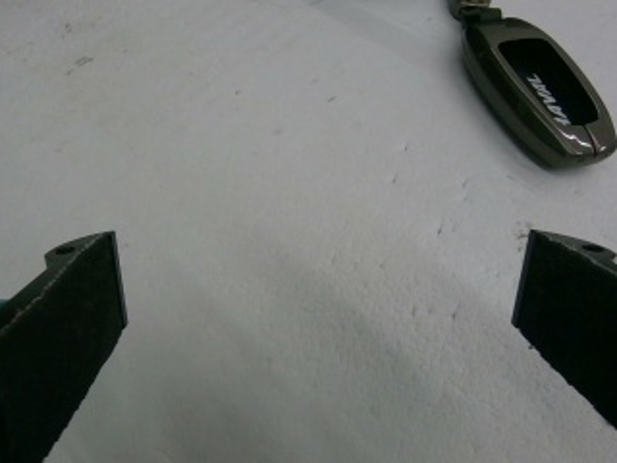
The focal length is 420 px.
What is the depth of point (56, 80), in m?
0.204
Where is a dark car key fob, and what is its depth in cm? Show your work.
Pixel: (536, 89)
Edge pixels: (492, 109), (561, 51)
Size in pixels = √((561 − 492)² + (109 − 51)²) = 90 px
Physical size ≈ 4.1 cm
Distance from the camera = focal length × physical size ÷ size in pixels = 420 × 4.1 ÷ 90 = 19.1 cm
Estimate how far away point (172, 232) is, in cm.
15.7
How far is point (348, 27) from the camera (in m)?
0.225
